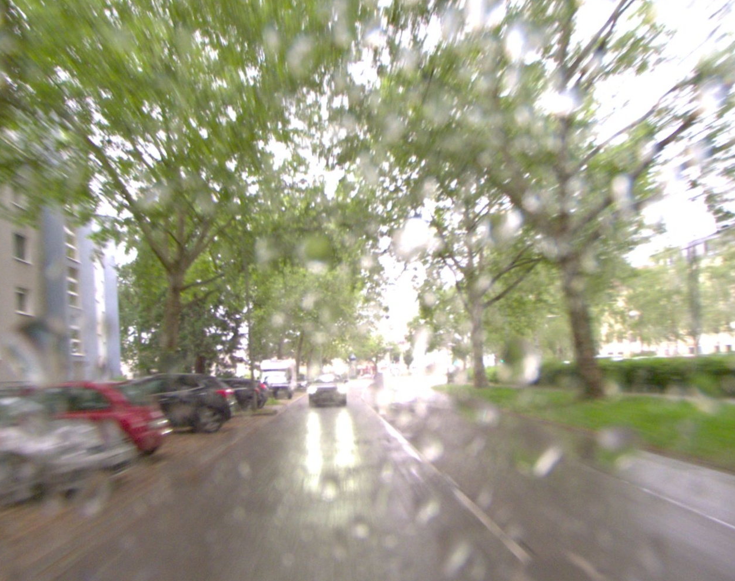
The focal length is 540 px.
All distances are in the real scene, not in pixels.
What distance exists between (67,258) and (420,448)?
26.3m

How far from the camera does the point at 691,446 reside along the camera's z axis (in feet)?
32.1

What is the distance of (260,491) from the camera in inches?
287

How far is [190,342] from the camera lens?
4882 centimetres

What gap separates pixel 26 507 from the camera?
230 inches

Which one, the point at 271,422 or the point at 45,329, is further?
the point at 45,329

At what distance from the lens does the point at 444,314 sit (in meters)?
43.4

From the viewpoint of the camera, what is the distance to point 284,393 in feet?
110

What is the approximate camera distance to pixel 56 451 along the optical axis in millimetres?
6191

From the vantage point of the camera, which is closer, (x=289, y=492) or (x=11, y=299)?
(x=289, y=492)

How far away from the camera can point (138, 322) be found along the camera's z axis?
5847 cm

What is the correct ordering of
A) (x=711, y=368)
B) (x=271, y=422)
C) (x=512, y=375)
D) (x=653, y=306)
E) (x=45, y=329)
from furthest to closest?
(x=653, y=306) → (x=512, y=375) → (x=45, y=329) → (x=711, y=368) → (x=271, y=422)

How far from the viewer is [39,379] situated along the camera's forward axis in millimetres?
27048

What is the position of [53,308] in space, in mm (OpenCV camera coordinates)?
(-17464, 1015, 28972)

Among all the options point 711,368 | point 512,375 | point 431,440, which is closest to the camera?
point 431,440

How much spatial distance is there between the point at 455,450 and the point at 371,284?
23.7 meters

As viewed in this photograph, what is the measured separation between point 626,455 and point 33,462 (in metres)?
10.4

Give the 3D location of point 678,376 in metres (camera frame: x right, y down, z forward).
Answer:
(12.44, 3.54, 22.03)

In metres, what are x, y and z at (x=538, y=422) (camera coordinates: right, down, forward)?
(5.26, 4.12, 16.50)

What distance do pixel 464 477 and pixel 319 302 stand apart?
4171 cm

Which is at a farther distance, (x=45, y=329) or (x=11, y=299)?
(x=45, y=329)

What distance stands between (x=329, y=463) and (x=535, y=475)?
3.66m

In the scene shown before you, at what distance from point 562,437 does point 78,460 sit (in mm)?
11199
